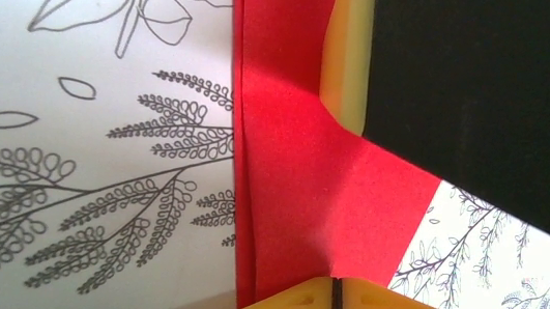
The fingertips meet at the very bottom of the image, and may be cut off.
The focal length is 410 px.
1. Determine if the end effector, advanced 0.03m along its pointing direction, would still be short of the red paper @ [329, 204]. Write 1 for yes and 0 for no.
0
